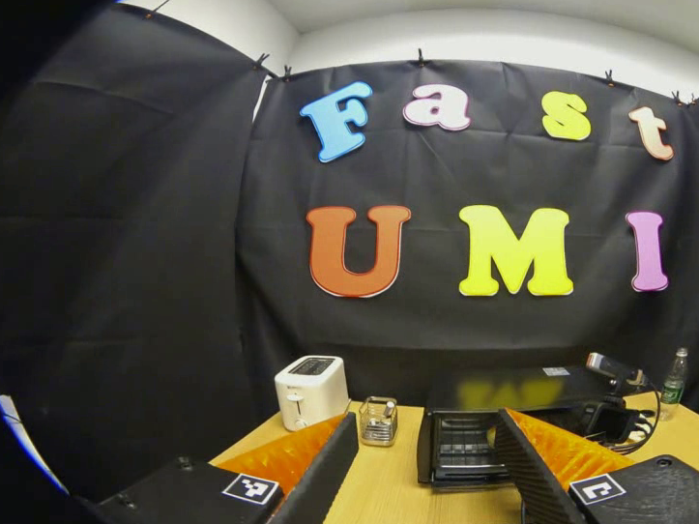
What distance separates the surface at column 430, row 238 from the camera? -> 31.8 inches
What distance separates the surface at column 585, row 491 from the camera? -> 1.6 inches
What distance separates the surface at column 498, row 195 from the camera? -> 30.7 inches
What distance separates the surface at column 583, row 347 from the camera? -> 24.8 inches
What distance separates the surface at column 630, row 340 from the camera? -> 22.9 inches
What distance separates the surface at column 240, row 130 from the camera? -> 36.1 inches
